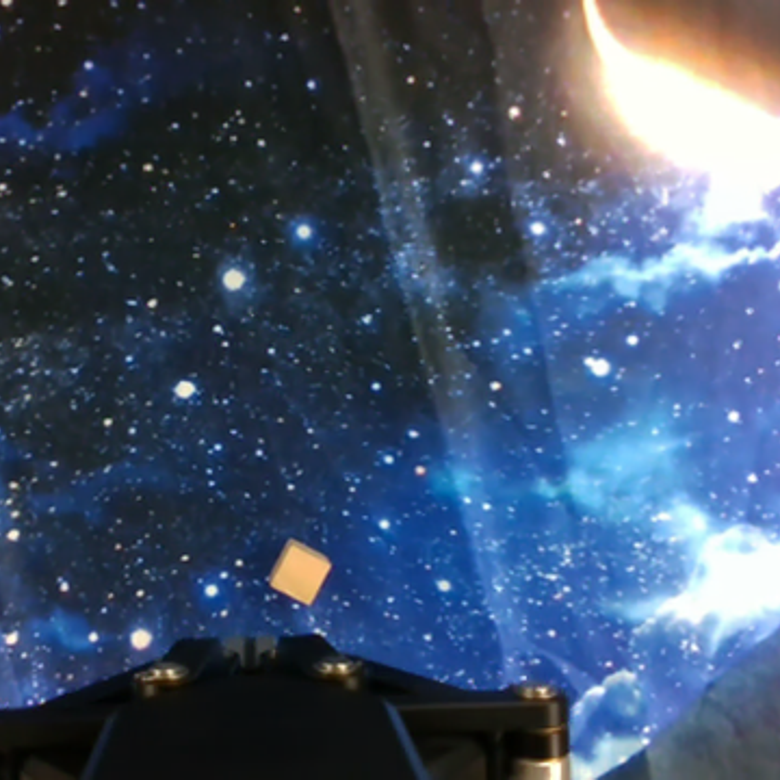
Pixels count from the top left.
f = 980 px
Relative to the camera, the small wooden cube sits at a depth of 16 in.
